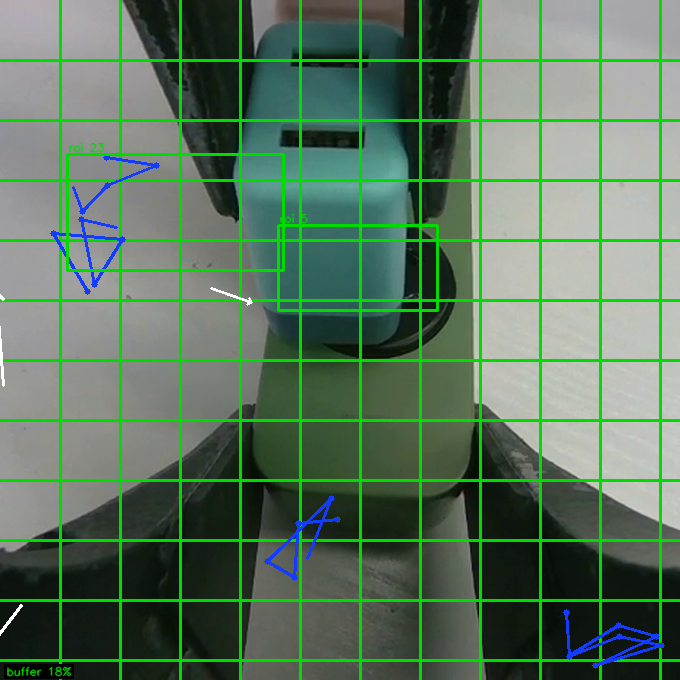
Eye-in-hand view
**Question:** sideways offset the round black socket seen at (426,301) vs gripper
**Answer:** 1.4 centimeters right

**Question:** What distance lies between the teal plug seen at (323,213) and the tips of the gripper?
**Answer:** 7.2 centimeters

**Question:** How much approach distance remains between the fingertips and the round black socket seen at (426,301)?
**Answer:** 1.1 centimeters

